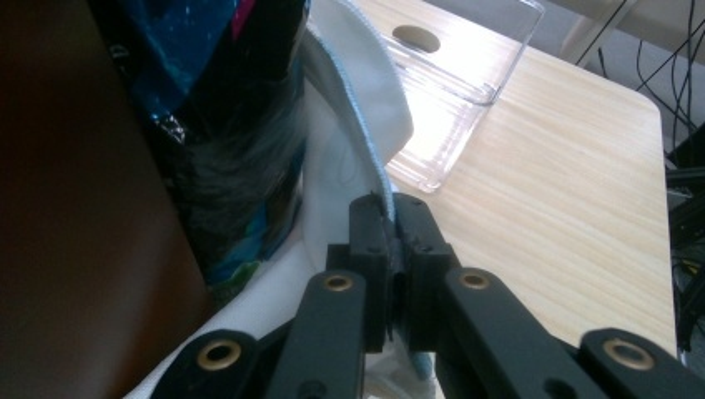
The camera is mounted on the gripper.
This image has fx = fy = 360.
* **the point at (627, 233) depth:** 259 mm
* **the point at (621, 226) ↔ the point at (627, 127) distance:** 133 mm
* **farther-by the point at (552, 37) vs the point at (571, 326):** 1624 mm
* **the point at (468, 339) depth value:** 60 mm
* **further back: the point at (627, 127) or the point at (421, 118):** the point at (627, 127)
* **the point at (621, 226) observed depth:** 262 mm
